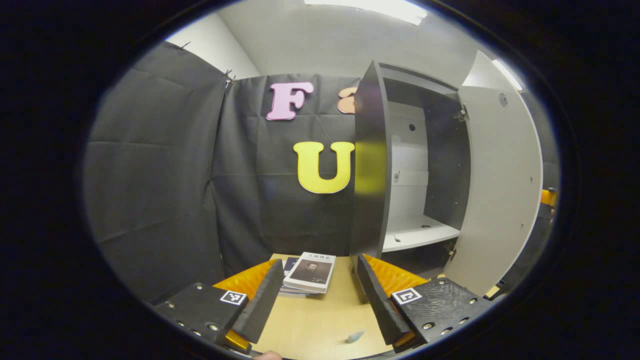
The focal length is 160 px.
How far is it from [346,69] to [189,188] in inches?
103.36

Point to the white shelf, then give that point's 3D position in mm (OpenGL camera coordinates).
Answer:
[417, 233], at (364, -214, -481)

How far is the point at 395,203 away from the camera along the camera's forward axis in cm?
68.9

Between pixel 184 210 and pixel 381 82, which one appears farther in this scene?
pixel 184 210

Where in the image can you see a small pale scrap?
[355,336]

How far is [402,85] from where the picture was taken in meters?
0.40

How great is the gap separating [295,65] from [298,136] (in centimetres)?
213.1

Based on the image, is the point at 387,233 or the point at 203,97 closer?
the point at 387,233

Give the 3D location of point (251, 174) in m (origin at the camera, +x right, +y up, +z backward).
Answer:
(-0.380, 0.049, -0.849)

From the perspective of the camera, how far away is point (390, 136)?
1.171 ft

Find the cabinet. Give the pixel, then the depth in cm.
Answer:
[399,165], 67.8 cm

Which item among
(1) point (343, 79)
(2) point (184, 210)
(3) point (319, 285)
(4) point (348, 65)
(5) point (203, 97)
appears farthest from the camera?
(4) point (348, 65)

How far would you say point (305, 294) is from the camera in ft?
1.59

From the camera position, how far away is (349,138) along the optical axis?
0.91 metres

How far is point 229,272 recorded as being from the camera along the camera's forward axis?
2.606 feet

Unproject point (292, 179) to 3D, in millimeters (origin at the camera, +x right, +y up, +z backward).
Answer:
(-143, 16, -871)

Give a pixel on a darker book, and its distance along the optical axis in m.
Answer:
[290, 280], 0.501 m

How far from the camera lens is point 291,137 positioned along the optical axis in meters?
0.89

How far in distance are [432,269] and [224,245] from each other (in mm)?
1120

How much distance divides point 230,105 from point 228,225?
2.829 ft

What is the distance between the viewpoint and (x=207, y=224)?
683 millimetres
